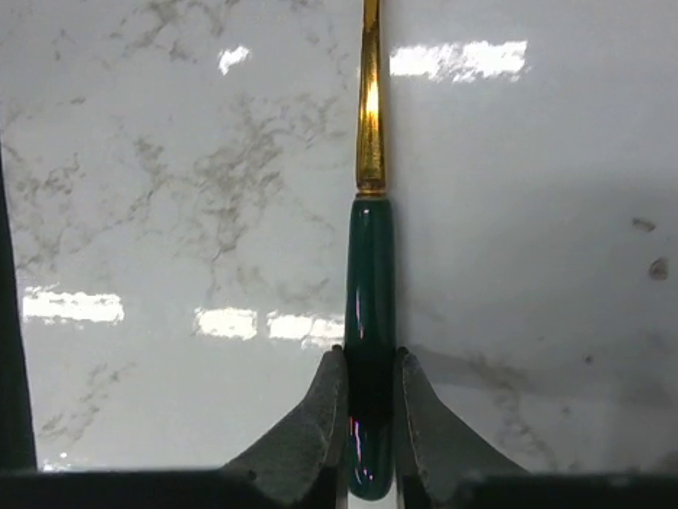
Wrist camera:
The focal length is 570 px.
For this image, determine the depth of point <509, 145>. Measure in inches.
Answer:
5.3
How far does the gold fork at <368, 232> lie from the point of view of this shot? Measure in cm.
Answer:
13.9
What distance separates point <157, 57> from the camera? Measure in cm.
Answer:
15.7
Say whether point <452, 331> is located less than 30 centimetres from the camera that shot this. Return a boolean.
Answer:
True
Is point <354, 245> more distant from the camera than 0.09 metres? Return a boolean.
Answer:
True
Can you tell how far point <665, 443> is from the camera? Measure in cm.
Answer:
13.4
